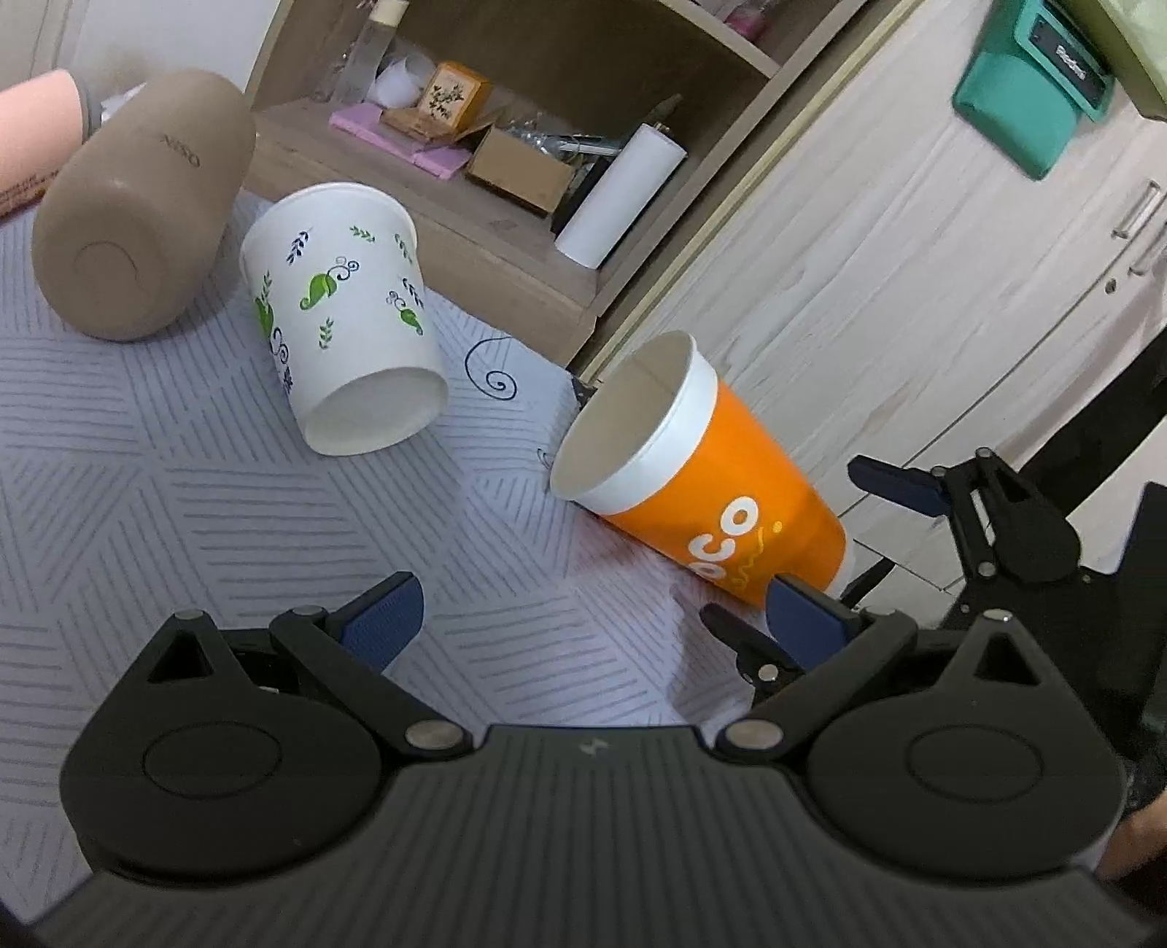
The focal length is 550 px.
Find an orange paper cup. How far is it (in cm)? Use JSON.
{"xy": [666, 456], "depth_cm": 18.1}
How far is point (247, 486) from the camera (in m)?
0.148
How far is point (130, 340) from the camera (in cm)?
14.3
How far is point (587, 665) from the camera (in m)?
0.183
